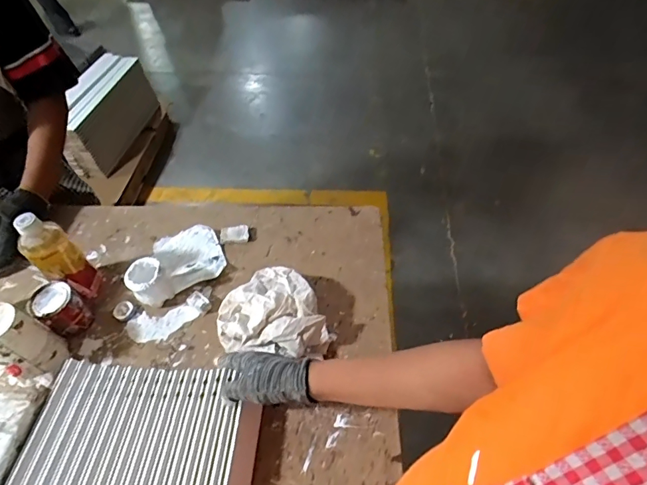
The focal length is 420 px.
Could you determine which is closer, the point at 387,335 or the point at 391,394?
the point at 391,394

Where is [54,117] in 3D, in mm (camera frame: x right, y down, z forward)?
(-568, -265, 892)

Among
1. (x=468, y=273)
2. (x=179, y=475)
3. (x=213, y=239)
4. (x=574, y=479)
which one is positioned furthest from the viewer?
(x=468, y=273)

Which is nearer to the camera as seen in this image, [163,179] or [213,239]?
[213,239]

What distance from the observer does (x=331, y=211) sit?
2.852 ft

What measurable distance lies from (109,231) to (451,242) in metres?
1.593

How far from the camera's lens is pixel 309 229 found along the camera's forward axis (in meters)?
0.840

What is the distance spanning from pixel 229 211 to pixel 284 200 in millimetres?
1317

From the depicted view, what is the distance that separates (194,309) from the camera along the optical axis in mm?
721

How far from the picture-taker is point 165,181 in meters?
2.648

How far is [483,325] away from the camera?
1.671 metres

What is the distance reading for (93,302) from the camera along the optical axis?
29.70 inches

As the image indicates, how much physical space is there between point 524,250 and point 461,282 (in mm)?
302

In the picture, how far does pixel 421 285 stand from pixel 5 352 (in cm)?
145.4

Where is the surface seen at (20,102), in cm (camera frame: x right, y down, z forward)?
(-65.3, -30.1, 90.9)

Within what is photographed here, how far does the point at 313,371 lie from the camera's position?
49.7 centimetres

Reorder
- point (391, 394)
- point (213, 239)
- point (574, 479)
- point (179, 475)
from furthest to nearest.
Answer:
point (213, 239)
point (179, 475)
point (391, 394)
point (574, 479)

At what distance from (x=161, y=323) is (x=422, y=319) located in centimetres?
110.9

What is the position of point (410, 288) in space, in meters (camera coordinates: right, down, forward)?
(0.359, 0.190, 1.733)

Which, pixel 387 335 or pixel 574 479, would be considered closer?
pixel 574 479

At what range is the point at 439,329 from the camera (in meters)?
1.563

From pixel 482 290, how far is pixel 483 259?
13.7cm

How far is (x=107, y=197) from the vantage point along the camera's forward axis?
226.2cm
